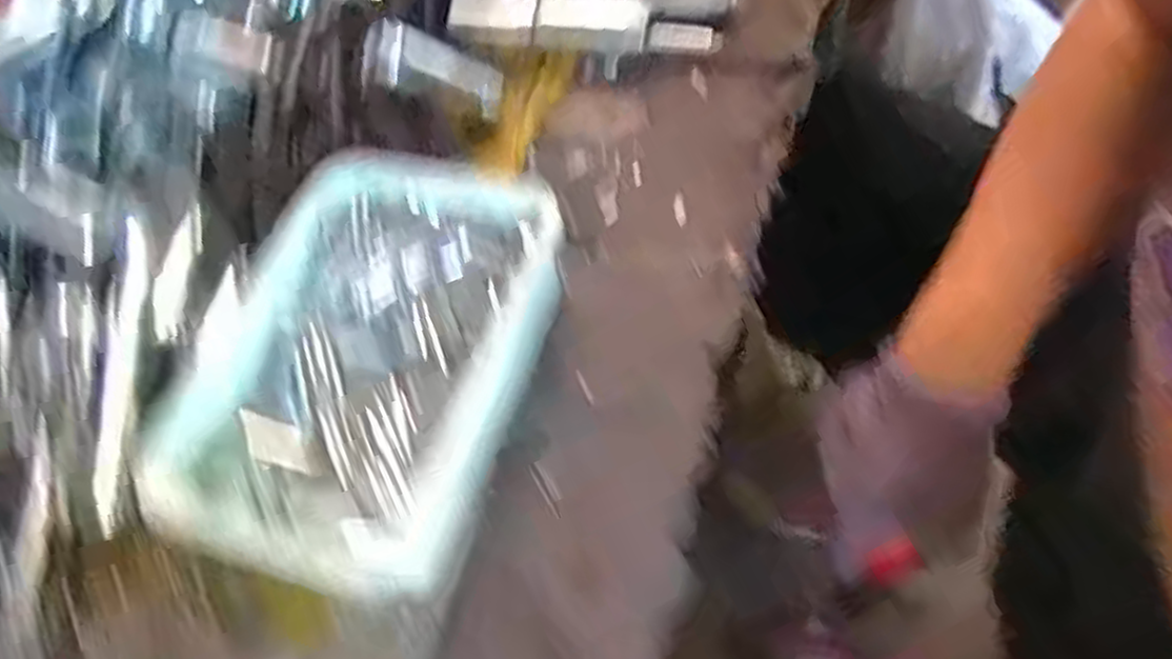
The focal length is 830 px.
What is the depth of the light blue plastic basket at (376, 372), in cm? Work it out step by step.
Endpoints: (441, 160), (270, 574)
Real size ≈ 18.7 cm
Size in the image = √((441 − 270)² + (574 − 160)²) = 448 px
Depth = focal length × real size ÷ size in the image = 830 × 18.7 ÷ 448 = 34.6 cm
